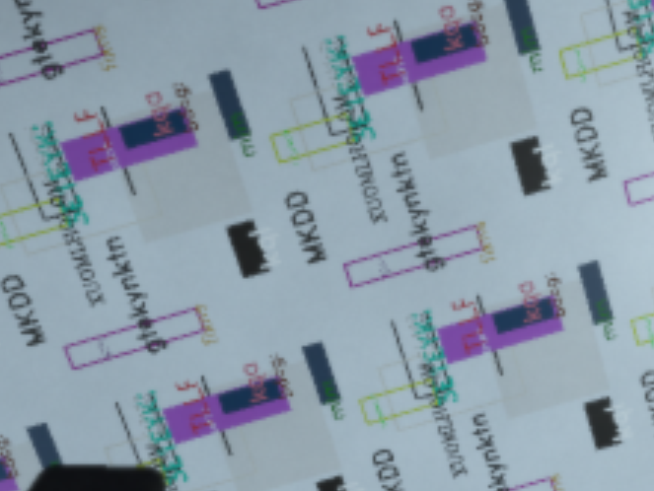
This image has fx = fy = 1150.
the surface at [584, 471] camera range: 23cm.
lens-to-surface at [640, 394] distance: 23cm.
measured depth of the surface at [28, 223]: 22cm.
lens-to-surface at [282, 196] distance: 22cm.
